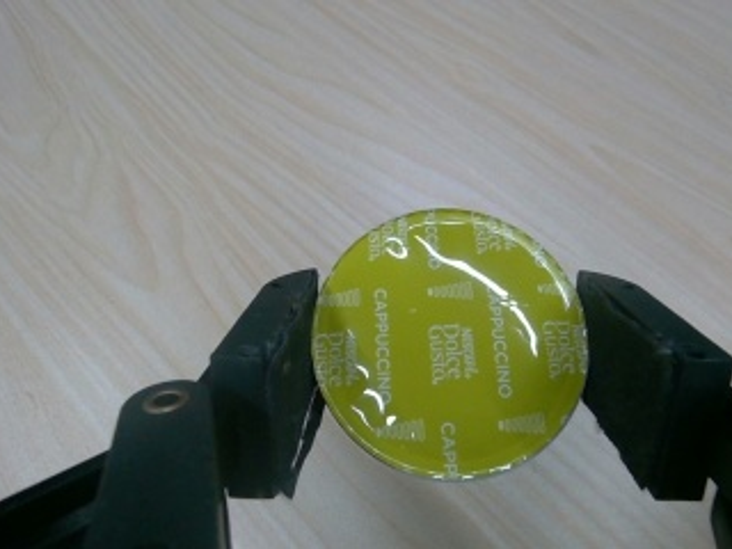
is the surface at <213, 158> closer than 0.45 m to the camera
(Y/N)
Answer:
Y
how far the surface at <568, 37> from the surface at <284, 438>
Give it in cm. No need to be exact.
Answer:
28 cm
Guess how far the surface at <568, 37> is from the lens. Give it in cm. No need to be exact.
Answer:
27 cm
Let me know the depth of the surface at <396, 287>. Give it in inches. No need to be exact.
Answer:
3 in
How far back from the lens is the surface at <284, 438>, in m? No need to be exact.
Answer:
0.07 m
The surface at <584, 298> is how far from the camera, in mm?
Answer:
88 mm
